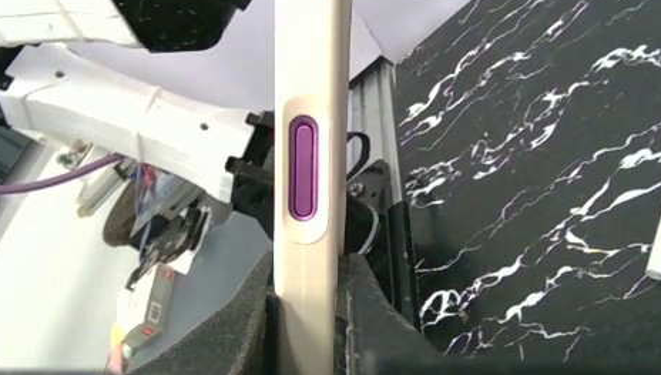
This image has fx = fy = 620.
Input: What margin of depth does the point at 103,307 have over the point at 183,267? Answer in a sentence.
Output: Depth difference is 234 mm.
Input: Guess how far the point at 495,328 is from the lens. Answer in a sentence.
Output: That's 399 mm.
Input: which one is more distant the point at 623,263 or the point at 101,89
Answer in a sentence.
Output: The point at 101,89 is farther.
Input: Is it the point at 252,89 or the point at 583,288 that's farther from the camera? Answer in a sentence.
Output: That's the point at 252,89.
Input: Can you measure the point at 103,307 to the point at 252,89? Tell me briefly.
Output: Somewhere around 569 mm.
Input: Next, the distance between the point at 183,267 and the point at 623,263. Tell me briefly.
Output: Somewhere around 664 mm.
